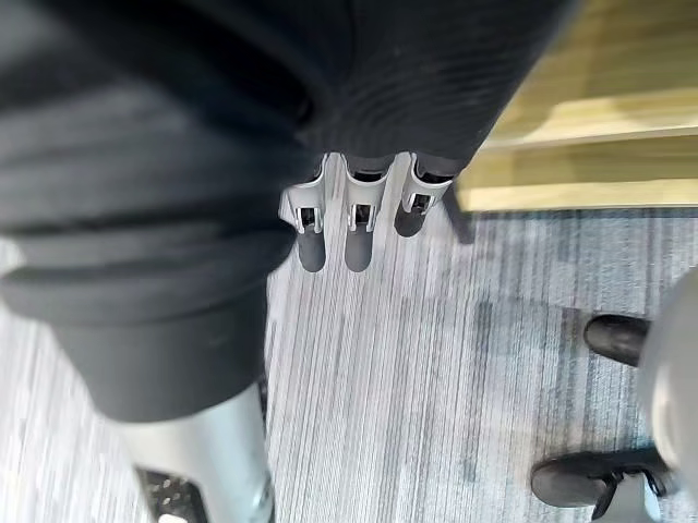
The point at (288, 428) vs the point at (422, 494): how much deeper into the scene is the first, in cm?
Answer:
Something like 10.3 centimetres.
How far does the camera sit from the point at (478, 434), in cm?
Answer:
It's roughly 53.9 centimetres from the lens.
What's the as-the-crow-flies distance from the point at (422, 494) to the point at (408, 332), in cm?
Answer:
Around 26.9 centimetres, point to point.
